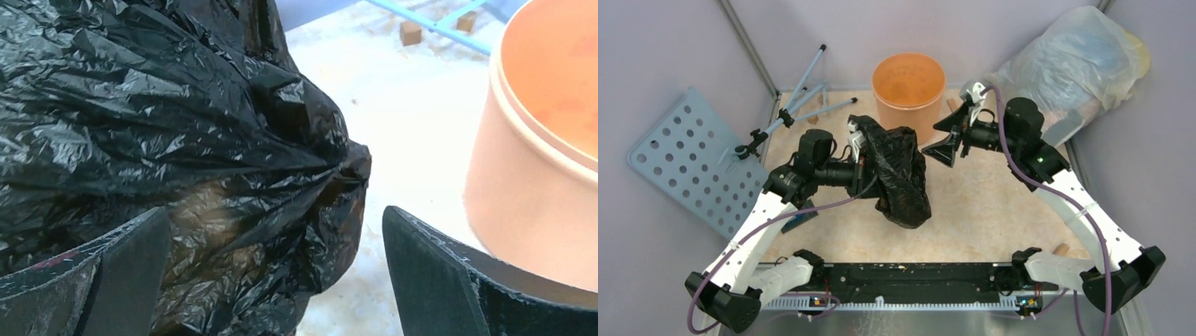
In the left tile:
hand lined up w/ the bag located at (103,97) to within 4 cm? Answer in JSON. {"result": false}
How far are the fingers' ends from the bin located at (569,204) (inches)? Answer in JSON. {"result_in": 10.4}
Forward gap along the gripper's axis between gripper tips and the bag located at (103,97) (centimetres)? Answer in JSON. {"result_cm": 3.7}
